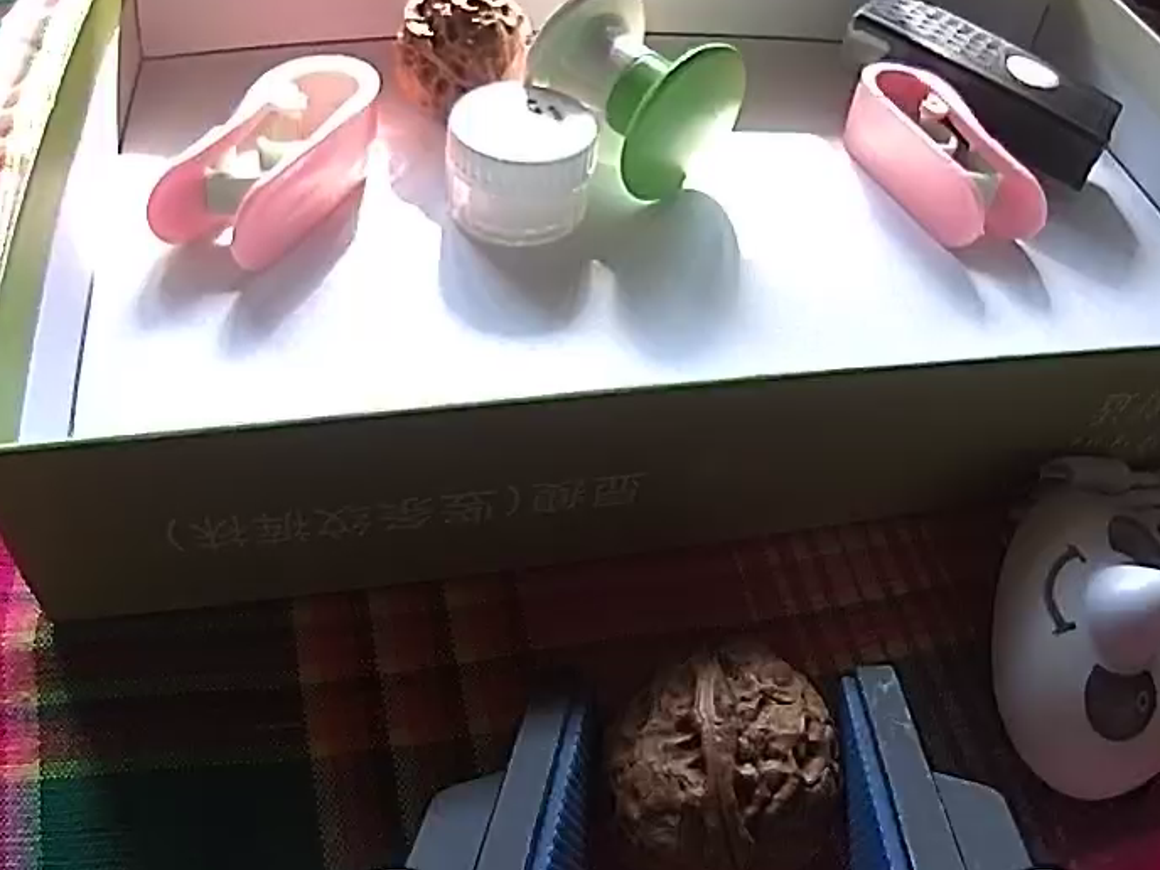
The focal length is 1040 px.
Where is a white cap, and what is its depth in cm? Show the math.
Pixel: (513, 144)
Endpoints: (446, 158), (593, 168)
Size in the image = sqrt((593 - 446)^2 + (168 - 158)^2) = 147 px
Actual size ≈ 2.6 cm
Distance from the camera = focal length * actual size / size in the image = 1040 * 2.6 / 147 = 18.4 cm
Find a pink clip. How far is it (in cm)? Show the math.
Pixel: (916, 137)
Endpoints: (859, 78), (1015, 240)
Size in the image = sqrt((1015 - 859)^2 + (240 - 78)^2) = 225 px
Actual size ≈ 4.8 cm
Distance from the camera = focal length * actual size / size in the image = 1040 * 4.8 / 225 = 22.2 cm
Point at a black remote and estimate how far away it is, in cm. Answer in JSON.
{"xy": [1056, 122], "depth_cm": 21.8}
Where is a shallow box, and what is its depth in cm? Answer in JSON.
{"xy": [410, 440], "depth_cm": 11.2}
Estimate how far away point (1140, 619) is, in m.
0.127
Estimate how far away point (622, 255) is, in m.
0.187
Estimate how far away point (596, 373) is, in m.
0.167
